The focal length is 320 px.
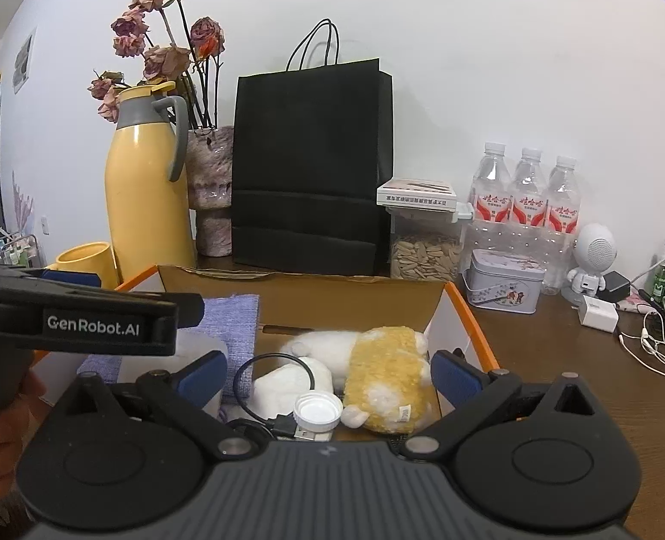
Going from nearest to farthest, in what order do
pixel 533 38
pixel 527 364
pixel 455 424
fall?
pixel 455 424 → pixel 527 364 → pixel 533 38

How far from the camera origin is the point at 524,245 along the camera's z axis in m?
0.433

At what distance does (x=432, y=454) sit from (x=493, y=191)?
0.460 meters

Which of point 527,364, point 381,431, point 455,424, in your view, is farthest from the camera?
point 527,364

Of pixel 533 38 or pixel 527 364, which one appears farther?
pixel 533 38

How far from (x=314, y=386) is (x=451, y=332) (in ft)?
0.431

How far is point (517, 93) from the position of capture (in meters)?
0.396

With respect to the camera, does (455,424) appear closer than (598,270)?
Yes

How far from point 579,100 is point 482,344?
47.6 cm

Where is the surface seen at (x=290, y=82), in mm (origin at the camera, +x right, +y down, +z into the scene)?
(-63, -285, 425)

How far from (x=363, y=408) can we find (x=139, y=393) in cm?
13.1

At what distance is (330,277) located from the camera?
314 millimetres

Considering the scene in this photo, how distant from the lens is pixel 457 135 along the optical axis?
459 mm

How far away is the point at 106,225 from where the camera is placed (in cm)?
85.6

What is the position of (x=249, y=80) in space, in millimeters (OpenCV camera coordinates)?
(-134, -311, 446)

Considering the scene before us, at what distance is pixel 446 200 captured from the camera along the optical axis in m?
0.355

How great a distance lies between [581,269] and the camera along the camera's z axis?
41.1 cm

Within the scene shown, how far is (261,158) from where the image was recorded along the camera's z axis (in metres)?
0.478

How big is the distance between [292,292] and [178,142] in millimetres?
264

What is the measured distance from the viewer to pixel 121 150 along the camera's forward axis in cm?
36.8

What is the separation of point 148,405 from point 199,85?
0.639m

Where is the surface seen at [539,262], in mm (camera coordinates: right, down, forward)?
(326, -12, 430)

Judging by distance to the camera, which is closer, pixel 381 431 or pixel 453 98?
pixel 381 431
